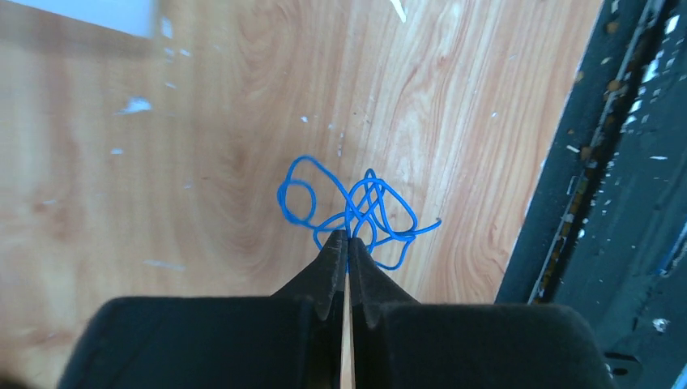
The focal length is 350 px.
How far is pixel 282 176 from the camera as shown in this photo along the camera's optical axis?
19.6 centimetres

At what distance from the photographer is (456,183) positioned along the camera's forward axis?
0.663 ft

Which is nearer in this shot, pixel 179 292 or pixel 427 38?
pixel 427 38

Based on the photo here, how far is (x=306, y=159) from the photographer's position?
193 millimetres

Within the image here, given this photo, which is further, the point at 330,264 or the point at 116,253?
the point at 116,253

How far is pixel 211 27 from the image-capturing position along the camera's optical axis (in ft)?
0.56

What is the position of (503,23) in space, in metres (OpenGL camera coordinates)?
(0.078, 0.088, -0.175)

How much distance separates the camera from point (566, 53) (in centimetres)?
18.1

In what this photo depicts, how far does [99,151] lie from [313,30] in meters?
0.13

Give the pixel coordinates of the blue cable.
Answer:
(369, 207)

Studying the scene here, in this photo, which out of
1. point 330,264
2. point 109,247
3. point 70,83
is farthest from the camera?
point 109,247

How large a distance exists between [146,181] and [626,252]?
0.30 meters

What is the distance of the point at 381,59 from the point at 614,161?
15.1 cm

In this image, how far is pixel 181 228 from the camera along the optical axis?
0.666ft

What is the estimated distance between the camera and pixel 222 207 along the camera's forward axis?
0.20 metres

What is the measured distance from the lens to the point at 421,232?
21.0cm

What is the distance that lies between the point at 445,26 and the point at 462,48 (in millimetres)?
14

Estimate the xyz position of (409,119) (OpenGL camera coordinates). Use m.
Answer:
(0.032, 0.042, -0.189)
